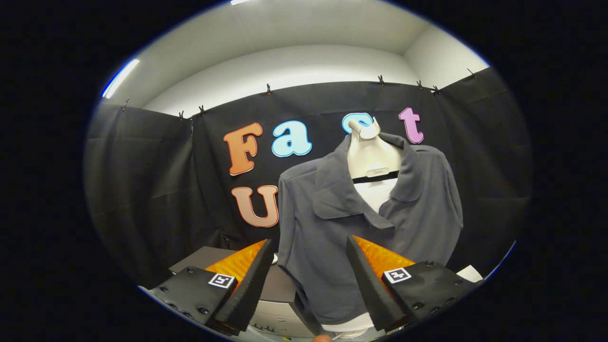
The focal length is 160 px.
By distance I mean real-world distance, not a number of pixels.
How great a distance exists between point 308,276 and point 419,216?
0.281 m

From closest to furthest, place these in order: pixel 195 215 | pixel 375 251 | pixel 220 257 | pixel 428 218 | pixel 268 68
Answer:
pixel 375 251, pixel 428 218, pixel 220 257, pixel 195 215, pixel 268 68

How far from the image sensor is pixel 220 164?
3.320 ft

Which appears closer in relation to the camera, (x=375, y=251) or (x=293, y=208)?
(x=375, y=251)

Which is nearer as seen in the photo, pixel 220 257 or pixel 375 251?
pixel 375 251

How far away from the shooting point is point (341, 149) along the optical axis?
298 mm

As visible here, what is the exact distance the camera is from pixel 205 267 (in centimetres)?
43.1

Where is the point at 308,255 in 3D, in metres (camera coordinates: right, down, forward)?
(0.004, 0.188, 0.287)

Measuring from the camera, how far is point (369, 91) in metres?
0.894

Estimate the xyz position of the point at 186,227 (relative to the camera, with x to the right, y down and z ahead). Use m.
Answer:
(-0.845, 0.403, 0.792)

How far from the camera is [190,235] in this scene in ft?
2.618

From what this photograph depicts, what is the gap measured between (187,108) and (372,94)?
1679 mm

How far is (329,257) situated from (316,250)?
0.110ft

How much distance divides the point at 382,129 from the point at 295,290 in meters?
1.056

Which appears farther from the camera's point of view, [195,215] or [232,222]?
[232,222]

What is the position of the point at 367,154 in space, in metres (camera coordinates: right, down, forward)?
(0.123, -0.054, 0.299)

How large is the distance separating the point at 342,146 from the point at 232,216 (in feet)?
3.562

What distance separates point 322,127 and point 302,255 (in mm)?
848

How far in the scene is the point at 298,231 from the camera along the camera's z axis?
295 millimetres

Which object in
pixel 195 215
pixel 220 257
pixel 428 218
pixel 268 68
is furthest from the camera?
pixel 268 68

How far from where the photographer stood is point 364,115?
2.893 feet

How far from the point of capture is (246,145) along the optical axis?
3.214 feet

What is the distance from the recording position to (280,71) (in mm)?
1002
